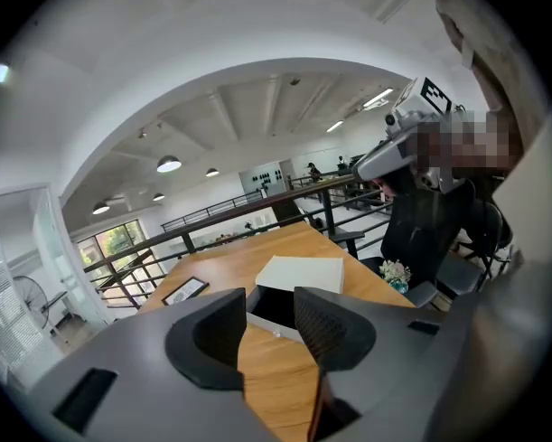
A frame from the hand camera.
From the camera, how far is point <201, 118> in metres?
3.07 m
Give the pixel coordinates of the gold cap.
No gold cap visible
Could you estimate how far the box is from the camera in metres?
0.38 m
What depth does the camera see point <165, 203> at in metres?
5.47 m
